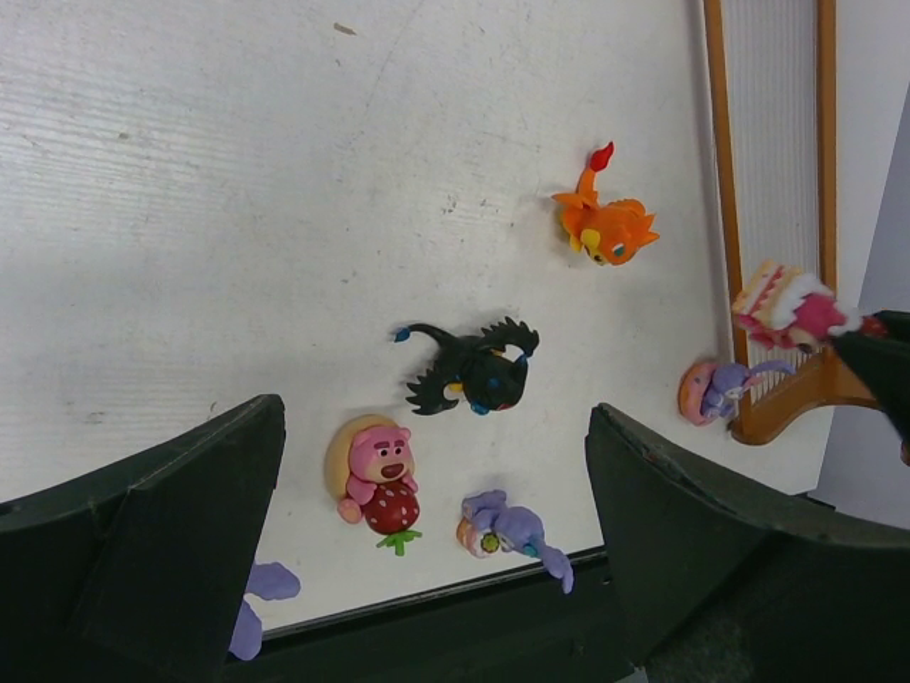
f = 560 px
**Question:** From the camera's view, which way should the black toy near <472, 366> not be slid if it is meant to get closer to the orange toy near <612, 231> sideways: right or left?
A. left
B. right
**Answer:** A

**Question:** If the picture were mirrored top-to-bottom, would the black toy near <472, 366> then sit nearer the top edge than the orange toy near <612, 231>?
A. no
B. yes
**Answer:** B

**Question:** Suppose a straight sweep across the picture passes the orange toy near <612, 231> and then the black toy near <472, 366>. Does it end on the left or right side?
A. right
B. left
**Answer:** B

